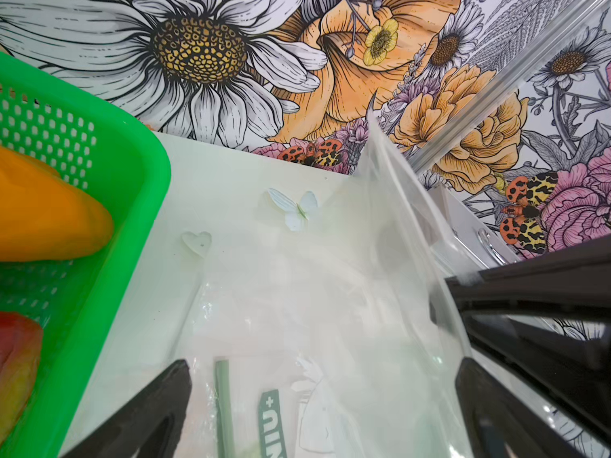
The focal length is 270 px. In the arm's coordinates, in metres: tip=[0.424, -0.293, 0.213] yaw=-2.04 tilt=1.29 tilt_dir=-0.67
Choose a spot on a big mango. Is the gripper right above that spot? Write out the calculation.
Big mango: at (18, 215)
Spot straight below the gripper: (176, 444)
Error right in the image ≈ -0.144 m
Error up in the image ≈ 0.086 m
Image right, in the arm's axes = (cos(yaw), sin(yaw)) = (cos(-2.04), sin(-2.04)) = (-0.452, -0.892)
Image up, in the arm's axes = (-sin(yaw), cos(yaw)) = (0.892, -0.452)
Move = error right × image right + error up × image up = -0.144 × (-0.452, -0.892) + 0.086 × (0.892, -0.452) = (0.142, 0.090) m
Target = tip + move = (0.424, -0.293) + (0.142, 0.090) = (0.566, -0.203) m
Distance to move = √(0.142² + 0.090²) = 0.168 m
Lined up (within 0.02 m)? 0.168 ≥ 0.02, so no
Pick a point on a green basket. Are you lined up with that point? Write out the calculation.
Green basket: at (24, 109)
Spot straight below the gripper: (176, 444)
Error right in the image ≈ -0.202 m
Error up in the image ≈ 0.184 m
Image right, in the arm's axes = (cos(yaw), sin(yaw)) = (cos(-2.04), sin(-2.04)) = (-0.452, -0.892)
Image up, in the arm's axes = (-sin(yaw), cos(yaw)) = (0.892, -0.452)
Move = error right × image right + error up × image up = -0.202 × (-0.452, -0.892) + 0.184 × (0.892, -0.452) = (0.255, 0.097) m
Target = tip + move = (0.424, -0.293) + (0.255, 0.097) = (0.679, -0.196) m
Distance to move = √(0.255² + 0.097²) = 0.273 m
Lined up (within 0.02 m)? 0.273 ≥ 0.02, so no
